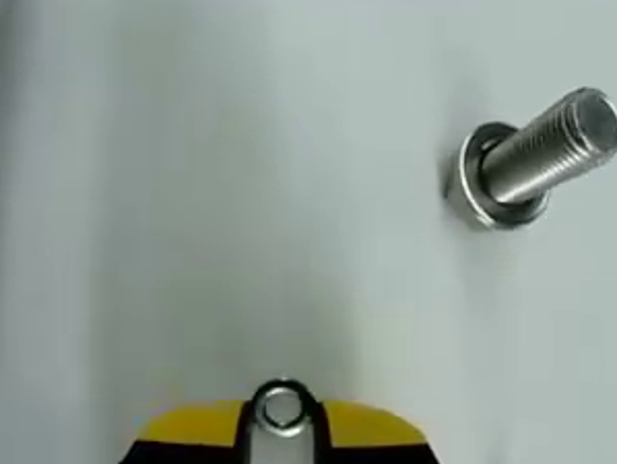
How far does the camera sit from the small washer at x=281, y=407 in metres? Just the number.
0.127

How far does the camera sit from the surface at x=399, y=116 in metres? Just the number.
0.150

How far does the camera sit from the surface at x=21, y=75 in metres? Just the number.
0.143

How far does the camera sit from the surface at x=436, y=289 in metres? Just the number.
0.142

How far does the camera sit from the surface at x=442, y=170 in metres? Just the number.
0.148

